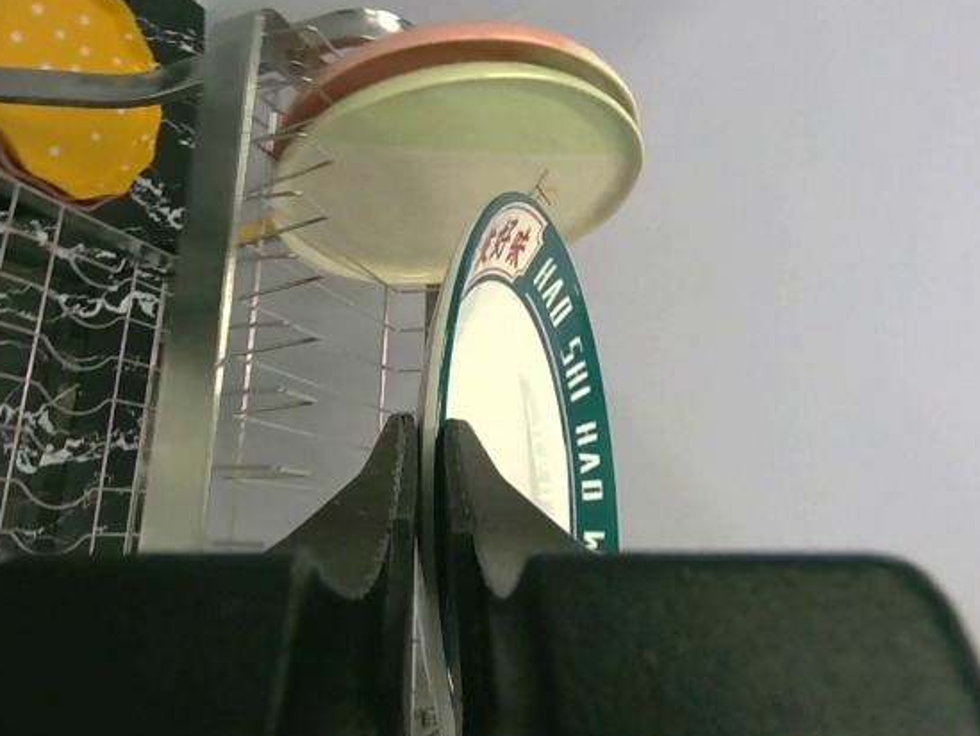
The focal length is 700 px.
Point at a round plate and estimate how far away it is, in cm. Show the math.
Pixel: (425, 145)
Edge pixels: (277, 222), (628, 114)
Size in the image = sqrt((628 - 277)**2 + (222 - 114)**2) = 367 px
True size ~ 19.4 cm
Distance = focal length * true size / size in the image = 700 * 19.4 / 367 = 37.0 cm
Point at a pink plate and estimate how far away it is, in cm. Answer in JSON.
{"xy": [445, 43], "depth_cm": 31.0}
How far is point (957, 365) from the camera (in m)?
0.486
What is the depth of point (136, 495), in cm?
67.7
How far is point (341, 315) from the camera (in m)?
0.720
